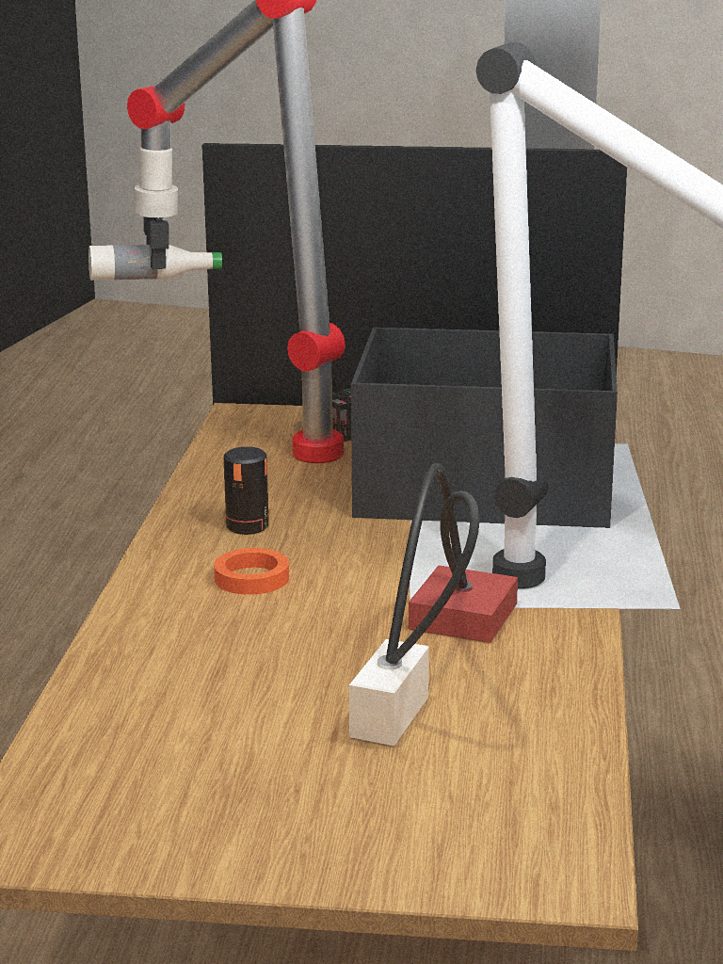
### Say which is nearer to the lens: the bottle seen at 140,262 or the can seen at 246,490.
can

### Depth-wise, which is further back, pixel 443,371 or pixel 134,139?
pixel 134,139

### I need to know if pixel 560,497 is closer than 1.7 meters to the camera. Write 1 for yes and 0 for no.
0

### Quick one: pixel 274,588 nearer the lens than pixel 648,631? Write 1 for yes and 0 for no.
1

